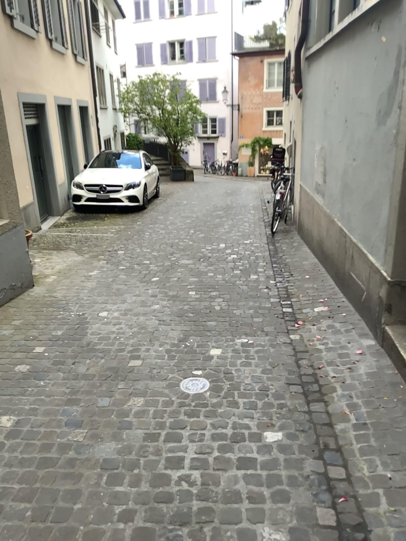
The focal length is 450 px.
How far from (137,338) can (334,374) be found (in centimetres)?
154

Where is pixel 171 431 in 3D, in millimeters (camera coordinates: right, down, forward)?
(-167, 904, 2418)

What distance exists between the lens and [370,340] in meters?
3.32

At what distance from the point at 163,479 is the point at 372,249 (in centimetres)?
223

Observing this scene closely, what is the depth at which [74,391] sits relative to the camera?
283 centimetres

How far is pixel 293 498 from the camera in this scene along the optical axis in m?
1.94

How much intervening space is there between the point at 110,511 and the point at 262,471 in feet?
2.34

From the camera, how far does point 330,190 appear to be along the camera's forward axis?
4773mm

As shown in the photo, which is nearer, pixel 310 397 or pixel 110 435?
pixel 110 435

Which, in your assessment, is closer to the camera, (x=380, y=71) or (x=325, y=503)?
(x=325, y=503)

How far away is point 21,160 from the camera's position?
15.4ft

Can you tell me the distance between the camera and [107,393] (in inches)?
110

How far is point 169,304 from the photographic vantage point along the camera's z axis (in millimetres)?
4281

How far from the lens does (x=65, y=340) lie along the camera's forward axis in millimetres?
3580

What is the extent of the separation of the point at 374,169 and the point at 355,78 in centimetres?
99

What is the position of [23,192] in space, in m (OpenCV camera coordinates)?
(-1.90, -0.77, 4.74)

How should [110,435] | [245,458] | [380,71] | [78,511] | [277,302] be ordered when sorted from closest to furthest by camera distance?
[78,511] → [245,458] → [110,435] → [380,71] → [277,302]

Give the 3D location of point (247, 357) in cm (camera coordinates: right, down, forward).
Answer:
(33, 68, 325)

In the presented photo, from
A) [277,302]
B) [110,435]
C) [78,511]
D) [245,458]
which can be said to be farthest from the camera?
[277,302]

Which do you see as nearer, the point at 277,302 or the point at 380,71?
the point at 380,71

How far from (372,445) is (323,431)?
254 millimetres

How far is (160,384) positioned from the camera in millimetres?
2904

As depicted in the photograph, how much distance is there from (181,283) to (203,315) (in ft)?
2.90
